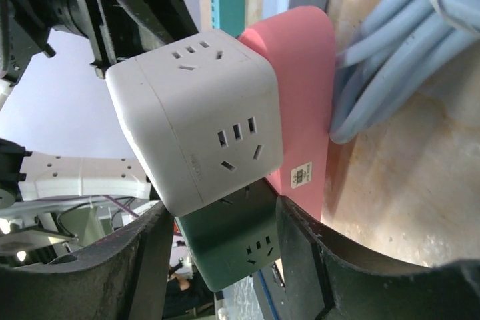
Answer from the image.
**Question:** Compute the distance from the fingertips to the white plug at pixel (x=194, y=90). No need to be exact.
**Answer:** 3 inches

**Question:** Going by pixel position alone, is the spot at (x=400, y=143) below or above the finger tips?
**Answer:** above

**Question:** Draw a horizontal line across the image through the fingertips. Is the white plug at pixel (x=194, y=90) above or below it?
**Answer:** above

